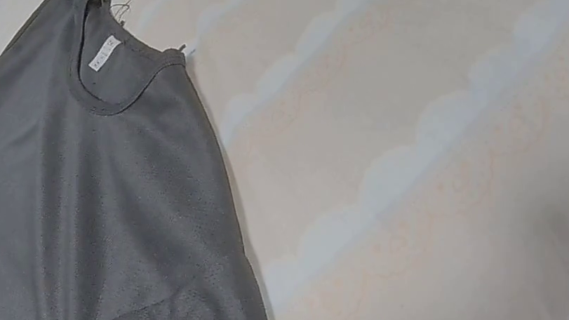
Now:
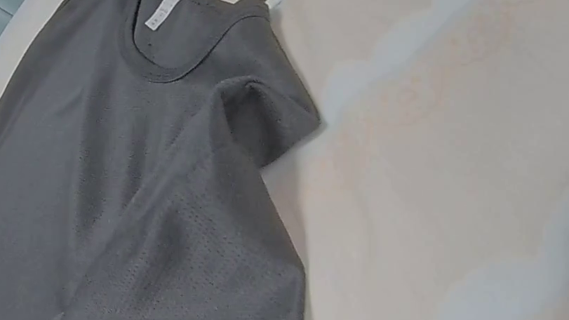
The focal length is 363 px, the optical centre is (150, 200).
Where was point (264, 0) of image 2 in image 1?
[181, 50]
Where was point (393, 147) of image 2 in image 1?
[268, 151]
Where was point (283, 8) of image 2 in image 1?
[196, 55]
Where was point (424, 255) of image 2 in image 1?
[289, 215]
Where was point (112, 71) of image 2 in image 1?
[63, 106]
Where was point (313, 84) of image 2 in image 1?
[216, 112]
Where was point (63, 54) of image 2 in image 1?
[14, 91]
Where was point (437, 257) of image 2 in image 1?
[297, 215]
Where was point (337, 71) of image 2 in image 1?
[232, 102]
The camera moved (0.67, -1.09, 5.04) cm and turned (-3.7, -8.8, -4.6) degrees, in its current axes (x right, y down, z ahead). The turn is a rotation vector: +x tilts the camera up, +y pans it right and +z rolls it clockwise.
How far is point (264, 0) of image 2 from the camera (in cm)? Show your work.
Match in image 1: (181, 50)
Lens distortion: too large to triangulate
Depth ≈ 15.8 cm
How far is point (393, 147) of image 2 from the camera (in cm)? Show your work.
Match in image 1: (268, 151)
Lens distortion: too large to triangulate
Depth ≈ 9.1 cm
